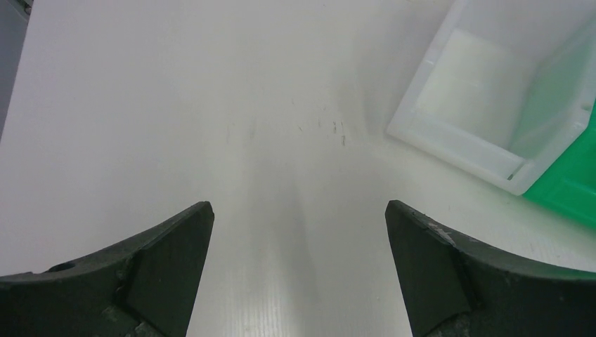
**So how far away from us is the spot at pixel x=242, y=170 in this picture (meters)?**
roughly 0.284 meters

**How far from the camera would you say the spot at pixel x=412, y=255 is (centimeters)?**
roughly 11.4 centimeters

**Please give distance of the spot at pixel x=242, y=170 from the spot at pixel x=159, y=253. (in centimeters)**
roughly 19.3 centimeters

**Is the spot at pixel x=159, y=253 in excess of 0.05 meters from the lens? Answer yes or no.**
yes

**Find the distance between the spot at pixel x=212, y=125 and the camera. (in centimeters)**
roughly 30.1 centimeters

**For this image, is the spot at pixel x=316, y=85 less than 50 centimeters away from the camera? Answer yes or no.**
yes

